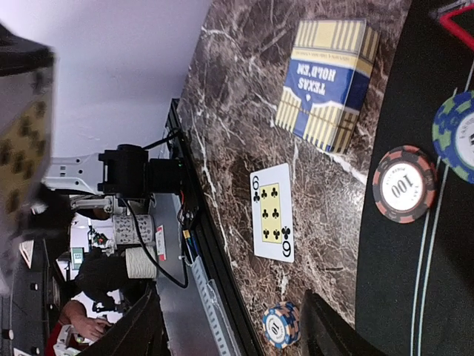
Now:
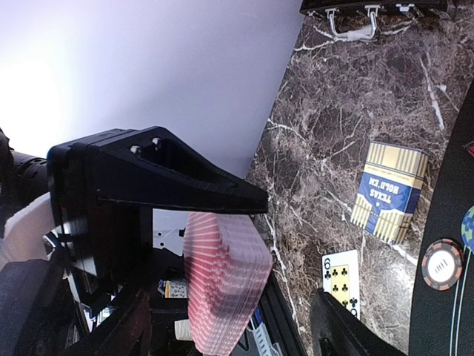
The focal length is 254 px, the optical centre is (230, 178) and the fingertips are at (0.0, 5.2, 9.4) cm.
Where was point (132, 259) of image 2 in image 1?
out of view
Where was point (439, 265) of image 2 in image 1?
[399, 184]
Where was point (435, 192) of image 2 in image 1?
[391, 80]
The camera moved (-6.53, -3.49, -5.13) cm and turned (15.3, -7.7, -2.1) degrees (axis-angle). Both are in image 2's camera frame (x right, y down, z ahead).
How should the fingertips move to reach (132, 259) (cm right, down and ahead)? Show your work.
Same point in image 1: out of view, so can't triangulate
Depth by eye ~ 15.4 cm
Right of the camera ~ -6.4 cm
Down from the camera ~ 5.4 cm
Offset = (right, down, depth) - fingertips = (-6.4, 5.4, 15.4) - (0.0, 5.2, 9.4) = (-6.4, 0.2, 6.0) cm
Between the fingers? no
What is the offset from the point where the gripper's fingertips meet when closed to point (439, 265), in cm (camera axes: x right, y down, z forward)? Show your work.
Same point in image 1: (399, 184)
Lens distortion: too large to triangulate
Depth by eye ~ 15.2 cm
Right of the camera ~ 17.3 cm
Down from the camera ~ 7.2 cm
Offset = (right, down, depth) - fingertips = (17.3, 7.2, 15.2) - (0.0, 5.2, 9.4) = (17.3, 2.0, 5.8) cm
Between the fingers? no
